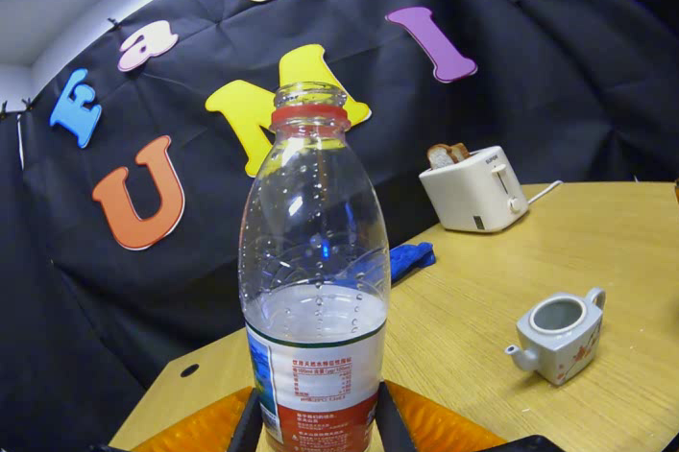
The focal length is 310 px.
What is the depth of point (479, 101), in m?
0.636
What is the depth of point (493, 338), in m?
0.275
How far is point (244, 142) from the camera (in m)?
0.646
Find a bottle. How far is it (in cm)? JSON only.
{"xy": [311, 247], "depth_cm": 9.4}
